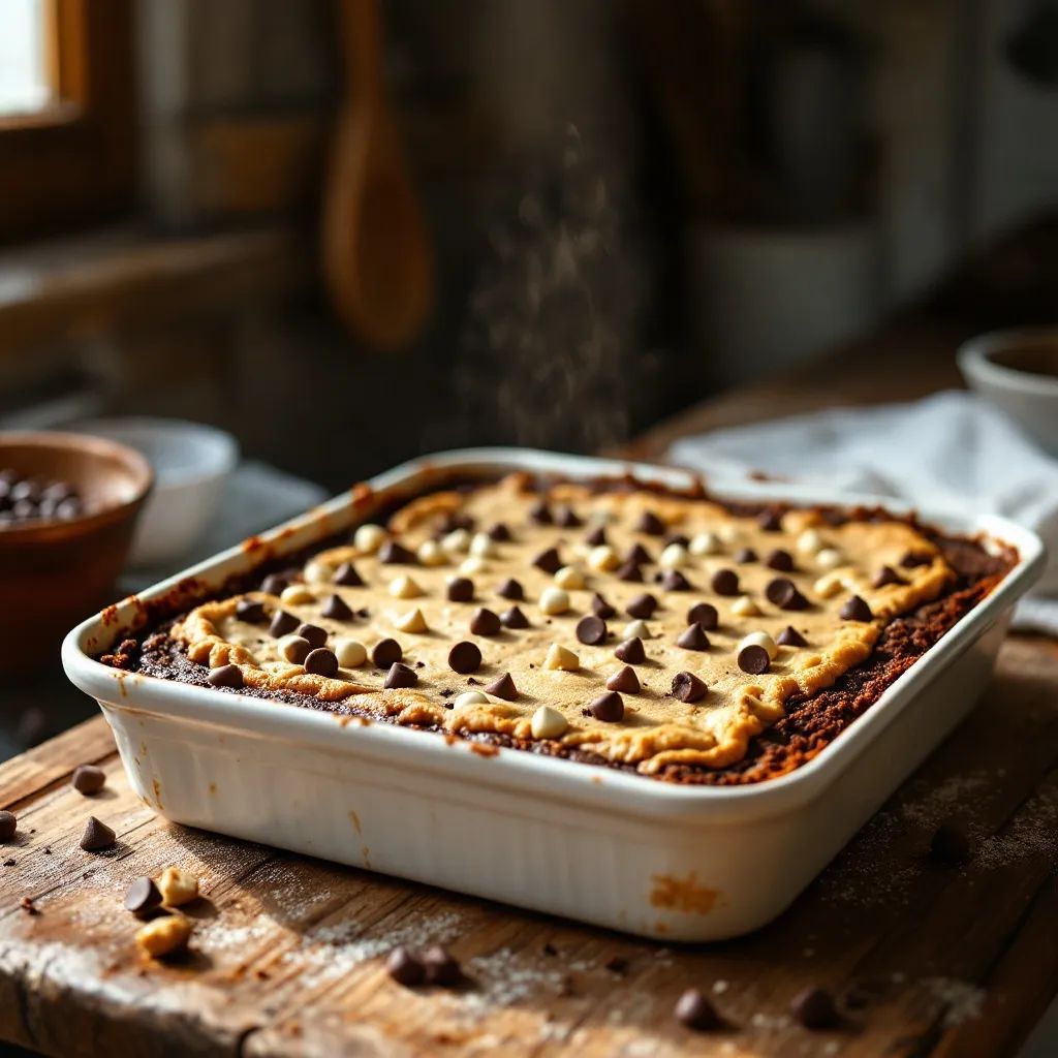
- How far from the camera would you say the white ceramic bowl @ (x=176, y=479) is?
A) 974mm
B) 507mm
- A) 974mm
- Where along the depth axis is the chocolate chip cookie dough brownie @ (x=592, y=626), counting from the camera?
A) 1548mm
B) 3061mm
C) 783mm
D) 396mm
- C) 783mm
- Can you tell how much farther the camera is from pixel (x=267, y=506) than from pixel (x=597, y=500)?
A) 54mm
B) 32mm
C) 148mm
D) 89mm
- C) 148mm
